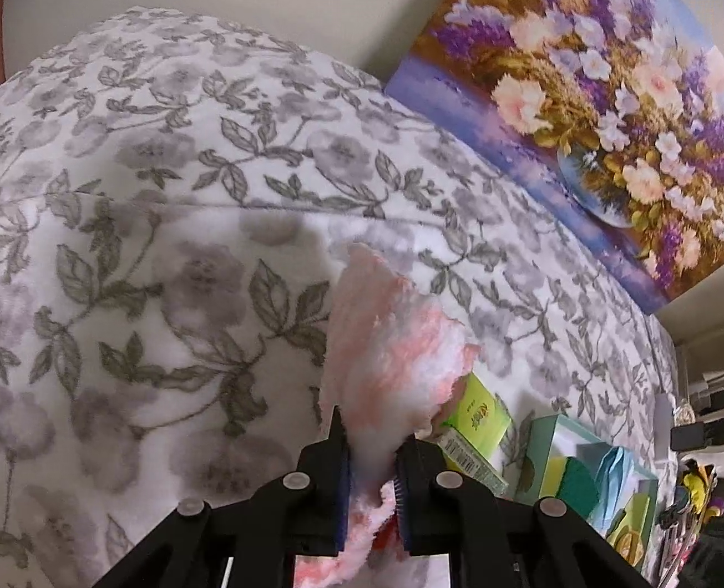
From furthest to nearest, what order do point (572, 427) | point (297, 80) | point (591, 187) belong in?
point (591, 187)
point (297, 80)
point (572, 427)

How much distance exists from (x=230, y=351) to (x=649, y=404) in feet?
1.905

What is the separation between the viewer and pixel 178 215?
8.19 inches

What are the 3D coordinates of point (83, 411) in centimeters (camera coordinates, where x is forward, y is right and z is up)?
(14.3, -16.6, -6.4)

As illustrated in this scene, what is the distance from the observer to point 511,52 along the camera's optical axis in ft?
0.980

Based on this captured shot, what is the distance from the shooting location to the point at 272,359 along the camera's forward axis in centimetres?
20.5

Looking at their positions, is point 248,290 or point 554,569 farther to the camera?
point 248,290

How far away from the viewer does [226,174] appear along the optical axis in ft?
0.819

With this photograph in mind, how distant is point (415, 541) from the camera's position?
0.196ft

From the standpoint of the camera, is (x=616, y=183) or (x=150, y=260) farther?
(x=616, y=183)

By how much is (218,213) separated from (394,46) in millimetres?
370

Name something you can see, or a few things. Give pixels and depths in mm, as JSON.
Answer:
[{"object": "pink-and-white cloth", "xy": [396, 358], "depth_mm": 101}]

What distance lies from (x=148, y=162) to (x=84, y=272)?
4.23 inches

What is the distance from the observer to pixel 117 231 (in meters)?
0.193

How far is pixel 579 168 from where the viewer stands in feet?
1.206

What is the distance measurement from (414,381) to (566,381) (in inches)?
11.58

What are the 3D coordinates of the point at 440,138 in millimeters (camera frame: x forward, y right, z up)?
(385, 95, 194)

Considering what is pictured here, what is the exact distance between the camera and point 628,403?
347 millimetres
